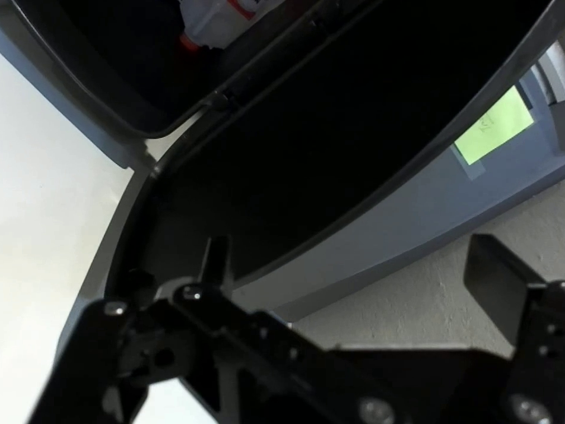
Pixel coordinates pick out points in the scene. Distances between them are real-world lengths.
| measured distance point (255, 63) to point (306, 28) | 66 mm |
| estimated depth of point (285, 369) | 81 mm |
| distance from point (564, 156) to point (285, 369) | 525 mm |
| point (502, 400) observed depth | 73 mm |
| farther item, point (373, 342) vs point (306, 28) | point (373, 342) |
| farther of point (564, 156) and point (489, 272) | point (564, 156) |
| depth at point (255, 63) | 487 mm |
| est. distance point (502, 400) to point (489, 272) | 82 mm |
